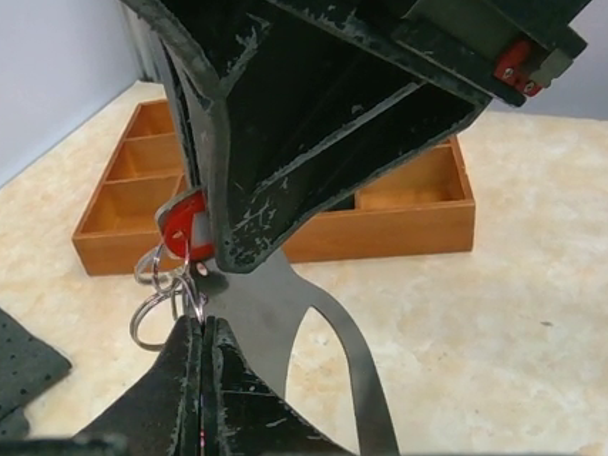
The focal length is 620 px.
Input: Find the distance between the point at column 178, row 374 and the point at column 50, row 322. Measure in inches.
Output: Estimated: 18.6in.
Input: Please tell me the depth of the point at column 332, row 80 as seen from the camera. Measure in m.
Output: About 0.132m from the camera.
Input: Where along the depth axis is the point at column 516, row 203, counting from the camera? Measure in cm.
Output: Approximately 57.4cm.
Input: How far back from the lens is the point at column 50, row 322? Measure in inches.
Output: 20.7in, roughly.
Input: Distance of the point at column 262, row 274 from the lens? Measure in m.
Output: About 0.195m from the camera.
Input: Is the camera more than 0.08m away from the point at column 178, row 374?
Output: yes
